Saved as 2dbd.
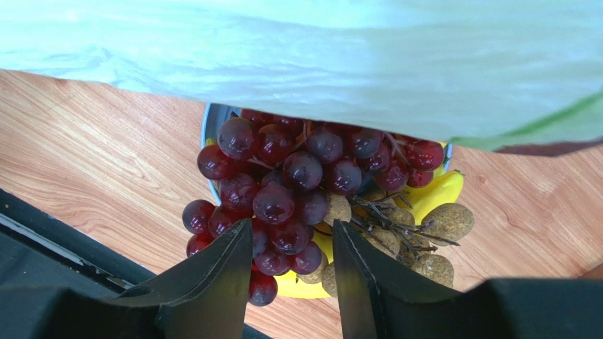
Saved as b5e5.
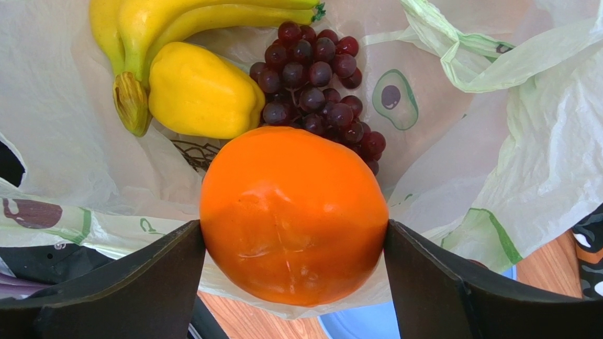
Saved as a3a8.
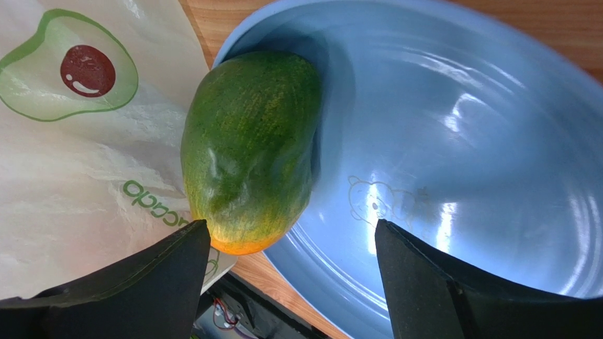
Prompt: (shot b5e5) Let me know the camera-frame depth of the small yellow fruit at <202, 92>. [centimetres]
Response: 26.1 cm

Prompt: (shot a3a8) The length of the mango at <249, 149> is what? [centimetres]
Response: 8.9 cm

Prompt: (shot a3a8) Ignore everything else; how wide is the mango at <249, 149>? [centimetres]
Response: 5.5 cm

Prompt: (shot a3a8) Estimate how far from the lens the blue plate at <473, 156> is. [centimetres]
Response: 11.8 cm

